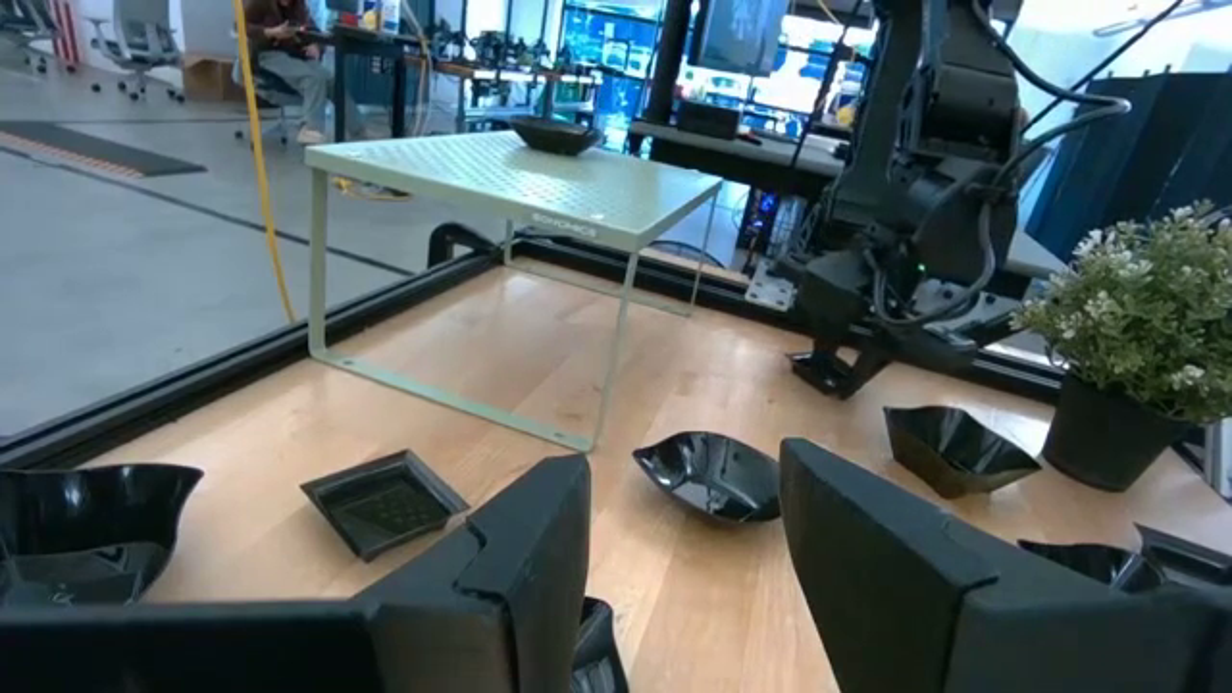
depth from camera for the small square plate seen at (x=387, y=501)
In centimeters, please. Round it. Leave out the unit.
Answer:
33
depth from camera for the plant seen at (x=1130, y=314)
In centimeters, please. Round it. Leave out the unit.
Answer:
42
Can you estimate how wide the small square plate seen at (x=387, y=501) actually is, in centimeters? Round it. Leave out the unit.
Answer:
6
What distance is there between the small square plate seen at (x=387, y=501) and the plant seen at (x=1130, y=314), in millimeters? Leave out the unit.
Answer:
494
